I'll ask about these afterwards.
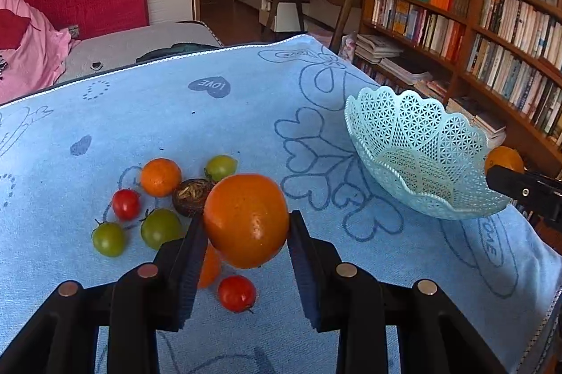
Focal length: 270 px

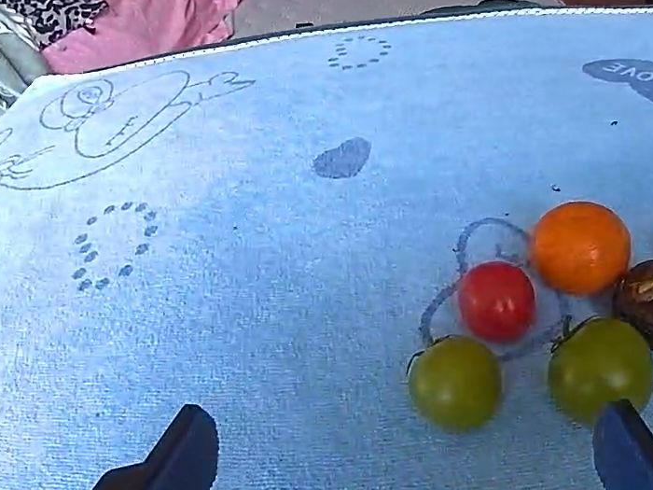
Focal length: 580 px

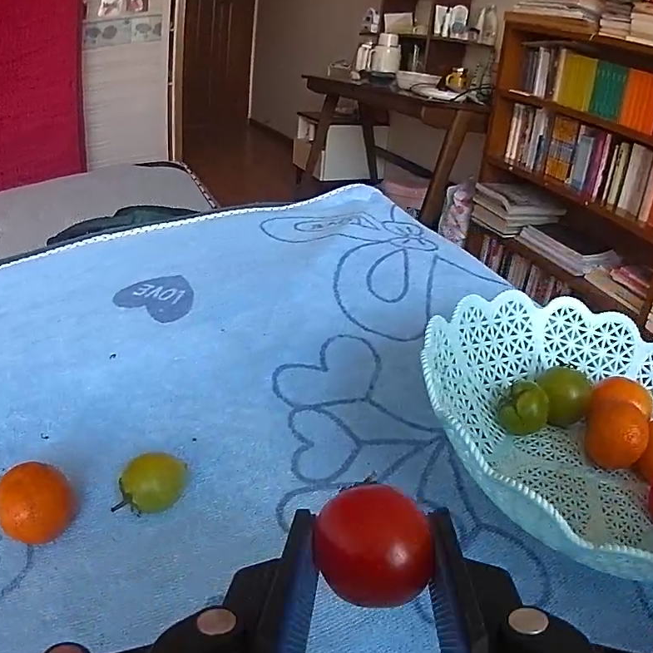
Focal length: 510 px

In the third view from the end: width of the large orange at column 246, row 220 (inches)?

1.4 in

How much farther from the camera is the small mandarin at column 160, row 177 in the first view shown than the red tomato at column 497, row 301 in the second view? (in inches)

1.6 in

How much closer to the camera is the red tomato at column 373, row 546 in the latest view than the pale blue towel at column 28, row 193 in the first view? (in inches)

5.3 in

